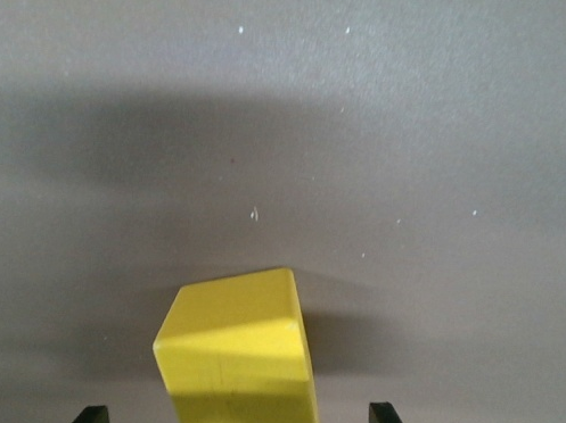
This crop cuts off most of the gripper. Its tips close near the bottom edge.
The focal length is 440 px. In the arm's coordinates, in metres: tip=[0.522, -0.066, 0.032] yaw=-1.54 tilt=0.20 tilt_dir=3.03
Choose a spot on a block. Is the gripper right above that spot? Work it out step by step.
Block: at (236, 363)
Where the gripper would land: (240, 416)
Gap right in the picture ≈ 0.001 m
Gap up in the picture ≈ 0.030 m
Picture right, in the arm's axes = (cos(yaw), sin(yaw)) = (cos(-1.54), sin(-1.54)) = (0.031, -1.000)
Picture up, in the arm's axes = (-sin(yaw), cos(yaw)) = (1.000, 0.031)
Move = gap right * picture right + gap up * picture up = 0.001 * (0.031, -1.000) + 0.030 * (1.000, 0.031) = (0.030, 0.000) m
Goal = tip + move = (0.522, -0.066) + (0.030, 0.000) = (0.552, -0.066) m
Distance to move = sqrt(0.030^2 + 0.000^2) = 0.030 m
Lined up (within 0.02 m)? 0.030 >= 0.02, so no
